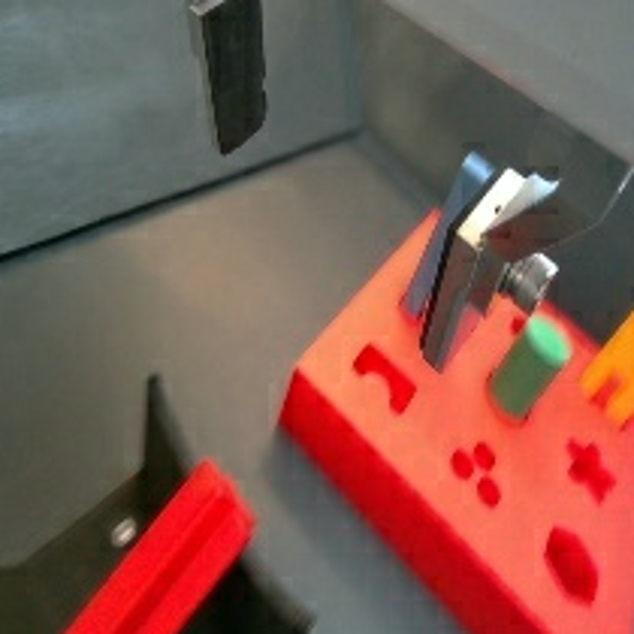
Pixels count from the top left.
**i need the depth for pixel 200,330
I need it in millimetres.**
361 millimetres.

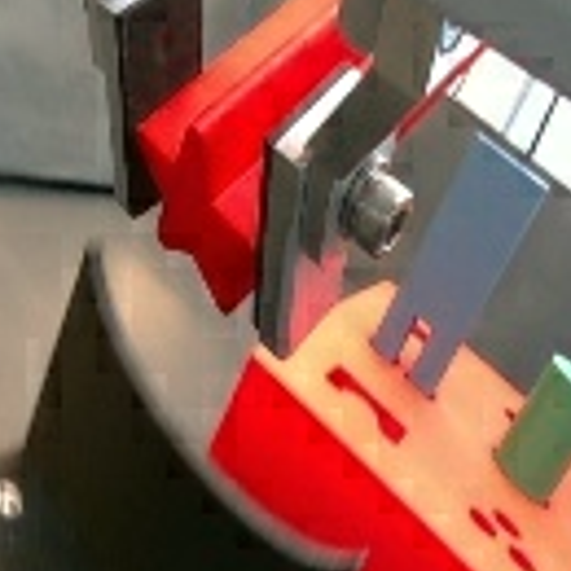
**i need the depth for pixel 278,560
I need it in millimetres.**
196 millimetres.

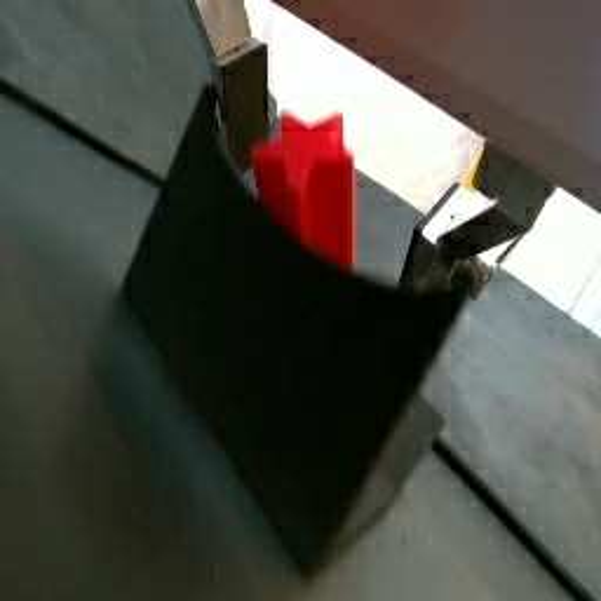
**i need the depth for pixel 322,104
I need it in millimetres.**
647 millimetres.

